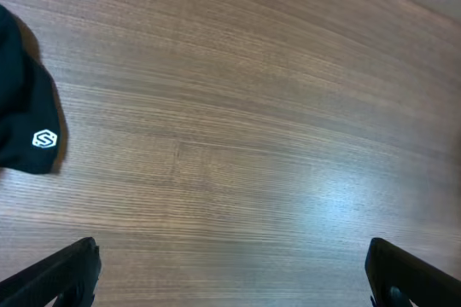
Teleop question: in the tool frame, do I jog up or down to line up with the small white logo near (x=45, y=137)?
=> down
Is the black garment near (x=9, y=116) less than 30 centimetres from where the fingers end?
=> yep
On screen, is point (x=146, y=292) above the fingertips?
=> nope
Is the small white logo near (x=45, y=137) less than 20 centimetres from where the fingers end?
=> nope
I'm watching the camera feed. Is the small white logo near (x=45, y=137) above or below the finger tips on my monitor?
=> above
